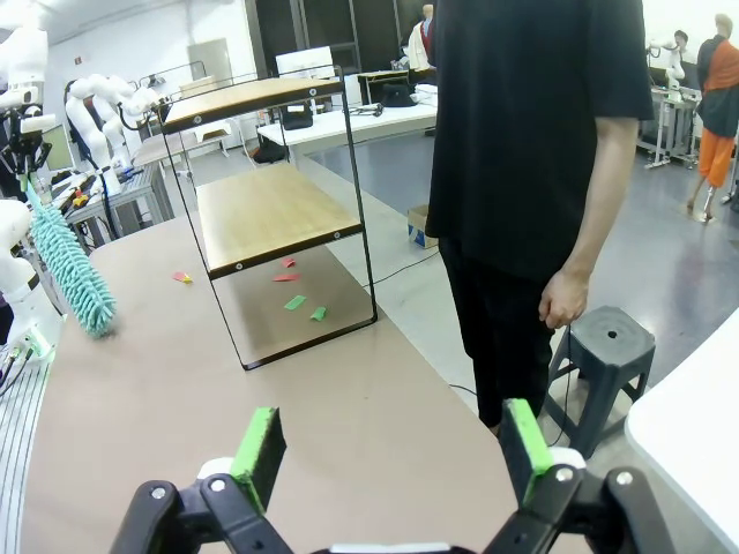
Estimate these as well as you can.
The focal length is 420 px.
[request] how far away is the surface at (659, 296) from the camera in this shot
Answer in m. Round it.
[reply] about 1.8 m
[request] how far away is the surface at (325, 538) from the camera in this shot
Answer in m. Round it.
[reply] about 0.3 m
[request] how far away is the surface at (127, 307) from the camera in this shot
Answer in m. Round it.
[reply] about 0.7 m
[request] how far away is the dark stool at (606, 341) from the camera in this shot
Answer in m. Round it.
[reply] about 1.1 m
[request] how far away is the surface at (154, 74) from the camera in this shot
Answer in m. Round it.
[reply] about 5.2 m
